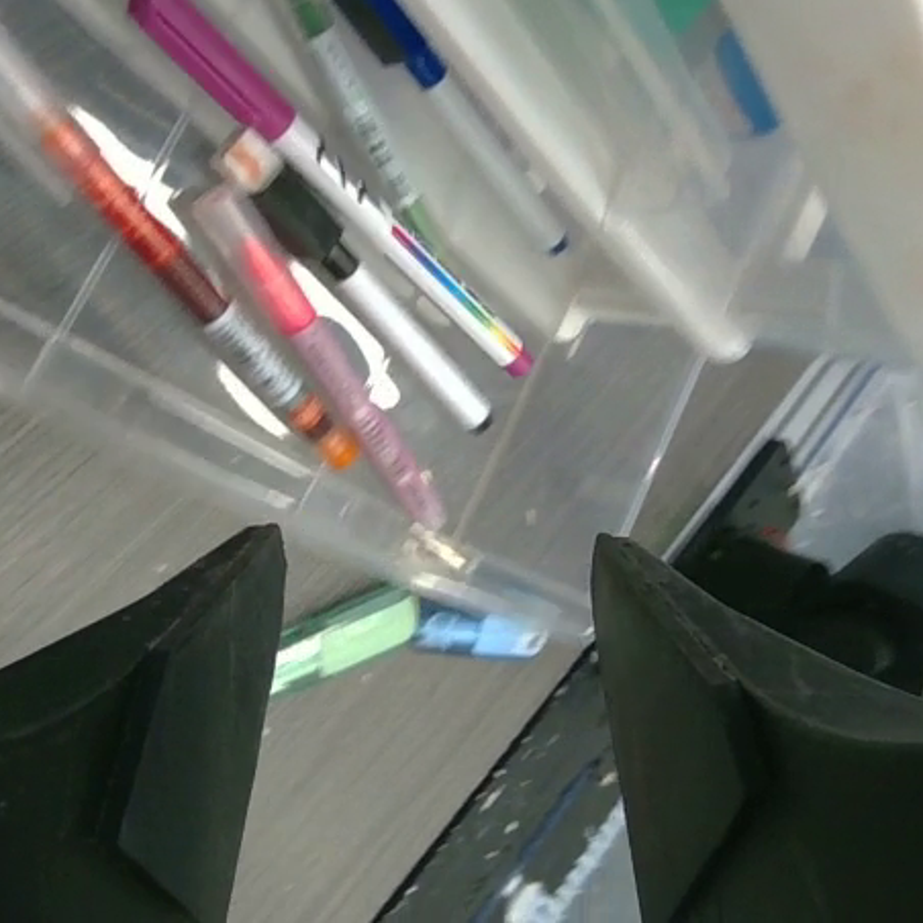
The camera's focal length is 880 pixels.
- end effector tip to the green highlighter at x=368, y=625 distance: 8.5 inches.
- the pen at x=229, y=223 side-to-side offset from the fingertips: Left by 2.0 inches.
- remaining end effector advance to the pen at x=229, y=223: 3.8 inches.
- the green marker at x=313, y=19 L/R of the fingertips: Left.
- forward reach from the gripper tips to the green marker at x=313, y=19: 5.6 inches.
